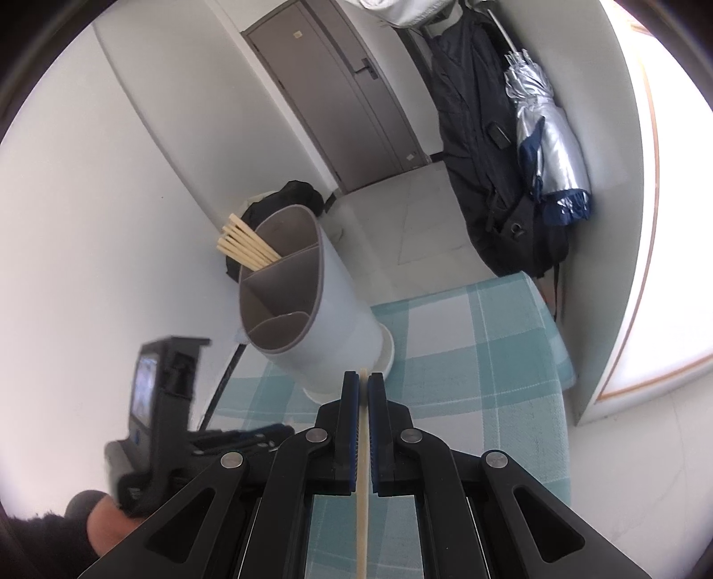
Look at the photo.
In this photo, does the point at (x=294, y=234) lie less than 0.5 meters from the point the shot was taken from? Yes or no?
Answer:
Yes
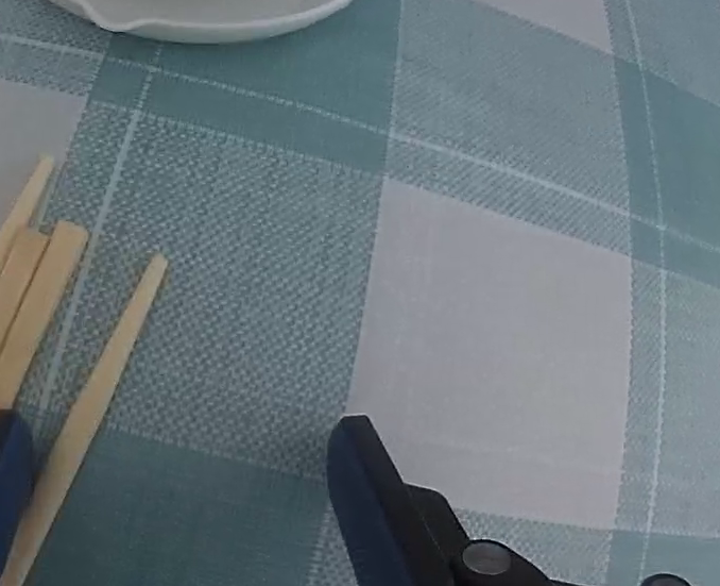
In this photo, does the point at (x=481, y=42) lie less than 0.1 meters from the point the shot was taken from? Yes or no?
Answer:
No
